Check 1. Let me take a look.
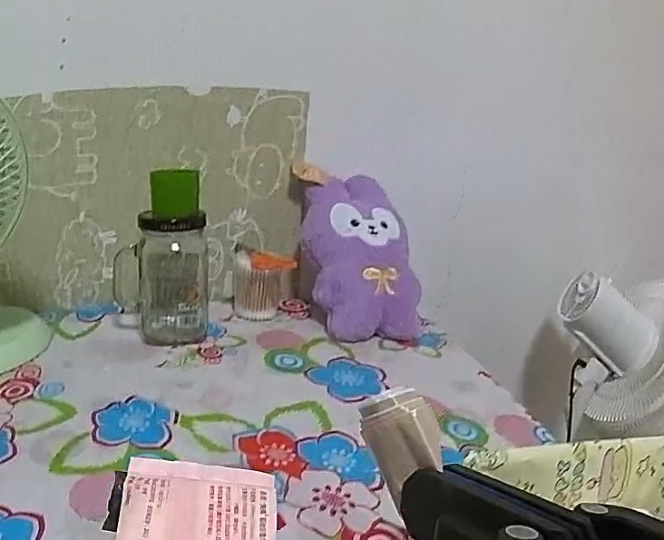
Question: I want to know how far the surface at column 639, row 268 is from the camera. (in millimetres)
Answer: 1013 mm

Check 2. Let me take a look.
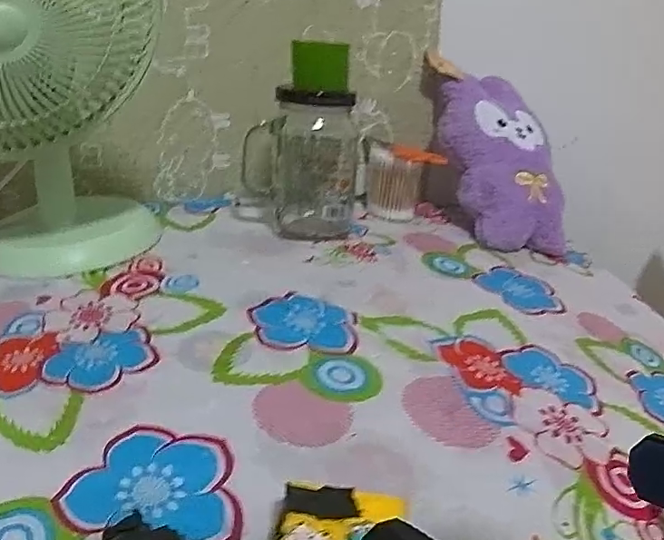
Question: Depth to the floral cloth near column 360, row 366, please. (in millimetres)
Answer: 342 mm

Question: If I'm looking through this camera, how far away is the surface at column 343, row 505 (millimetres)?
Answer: 205 mm

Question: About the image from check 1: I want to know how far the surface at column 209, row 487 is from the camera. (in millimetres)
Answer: 127 mm

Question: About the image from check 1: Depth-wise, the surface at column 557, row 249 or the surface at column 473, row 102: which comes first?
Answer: the surface at column 473, row 102

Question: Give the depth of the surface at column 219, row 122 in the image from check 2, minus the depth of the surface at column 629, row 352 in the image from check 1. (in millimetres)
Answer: -179 mm

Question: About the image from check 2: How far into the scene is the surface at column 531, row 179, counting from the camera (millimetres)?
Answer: 577 mm

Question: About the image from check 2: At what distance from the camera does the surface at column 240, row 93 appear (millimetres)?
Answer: 596 mm

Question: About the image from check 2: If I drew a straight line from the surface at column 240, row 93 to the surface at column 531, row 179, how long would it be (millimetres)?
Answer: 319 mm

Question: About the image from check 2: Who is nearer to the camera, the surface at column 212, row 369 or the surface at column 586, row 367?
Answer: the surface at column 212, row 369

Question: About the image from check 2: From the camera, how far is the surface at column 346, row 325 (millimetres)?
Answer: 385 mm

